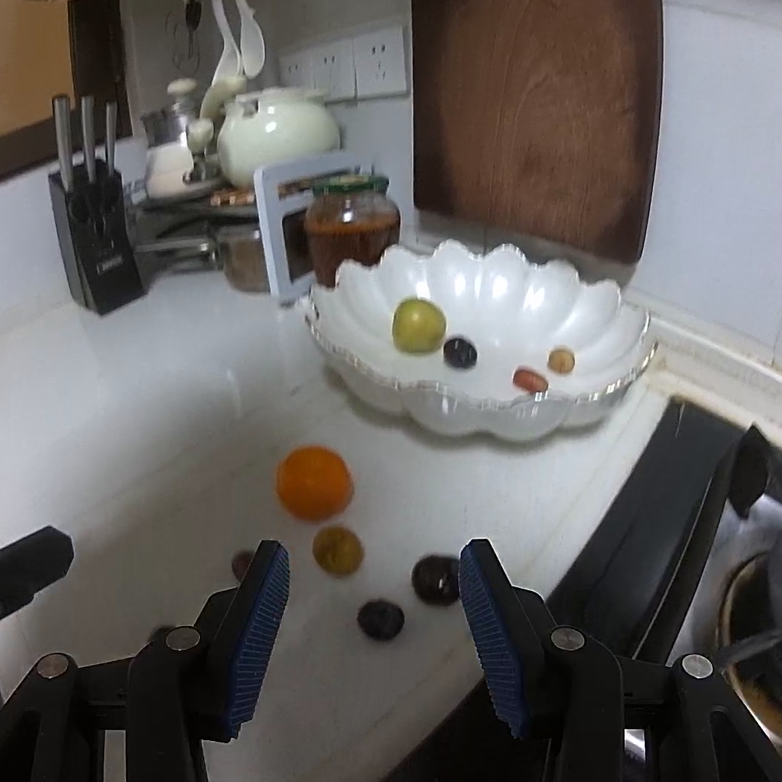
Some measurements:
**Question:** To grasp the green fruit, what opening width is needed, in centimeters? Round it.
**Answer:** around 5 cm

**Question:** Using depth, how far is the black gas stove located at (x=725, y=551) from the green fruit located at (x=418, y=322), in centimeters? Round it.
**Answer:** around 29 cm

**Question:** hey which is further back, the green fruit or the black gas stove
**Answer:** the green fruit

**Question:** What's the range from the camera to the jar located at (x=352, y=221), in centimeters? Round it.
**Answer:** around 43 cm

